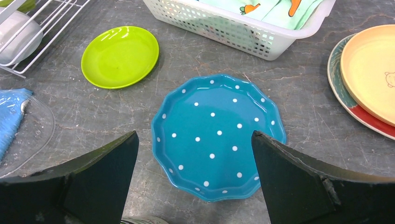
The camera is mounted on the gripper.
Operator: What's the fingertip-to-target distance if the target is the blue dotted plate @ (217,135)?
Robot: Approximately 16.4 cm.
